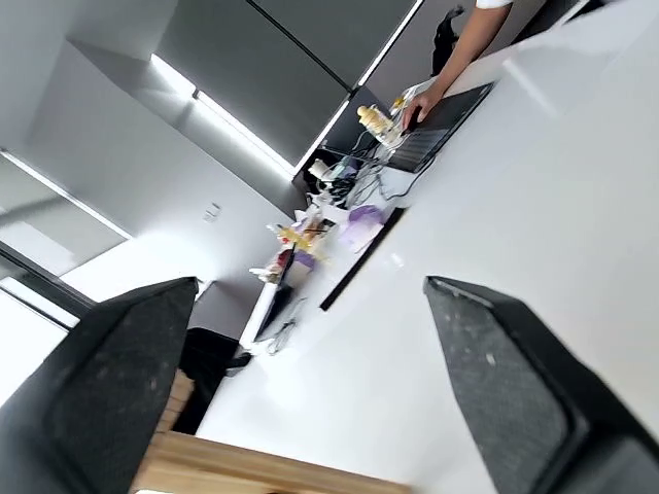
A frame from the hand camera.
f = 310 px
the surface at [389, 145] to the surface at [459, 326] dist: 119 cm
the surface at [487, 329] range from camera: 7 cm
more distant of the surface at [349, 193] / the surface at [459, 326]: The surface at [349, 193]
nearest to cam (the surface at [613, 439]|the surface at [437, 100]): The surface at [613, 439]
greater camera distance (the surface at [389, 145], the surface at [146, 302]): The surface at [389, 145]
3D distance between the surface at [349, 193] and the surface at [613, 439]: 125 cm
